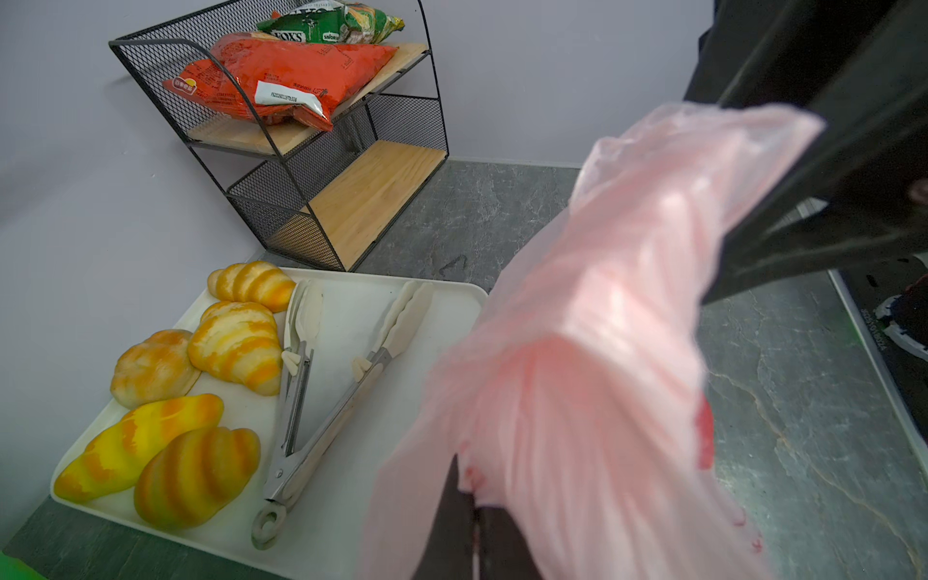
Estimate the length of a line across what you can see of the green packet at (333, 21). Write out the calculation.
True span ≈ 18.3 cm
Endpoints: (265, 20), (404, 23)
Span in the image = sqrt((404 - 265)^2 + (23 - 20)^2) = 139 px
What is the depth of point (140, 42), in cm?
31.1
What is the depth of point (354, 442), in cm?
29.4
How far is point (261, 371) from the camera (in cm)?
32.6
